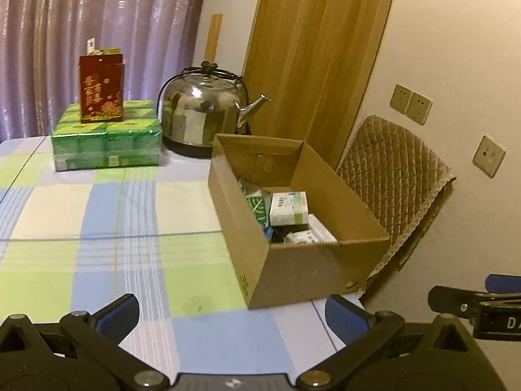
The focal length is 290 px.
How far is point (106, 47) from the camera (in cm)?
122.4
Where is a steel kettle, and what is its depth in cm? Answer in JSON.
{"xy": [205, 106], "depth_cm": 68.2}
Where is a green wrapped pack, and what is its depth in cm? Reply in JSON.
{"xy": [106, 137], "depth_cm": 57.7}
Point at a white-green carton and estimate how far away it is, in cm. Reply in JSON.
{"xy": [289, 207], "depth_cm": 54.0}
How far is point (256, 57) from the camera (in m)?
0.75
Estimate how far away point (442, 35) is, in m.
0.55
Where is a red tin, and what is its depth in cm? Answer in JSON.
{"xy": [100, 87], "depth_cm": 54.4}
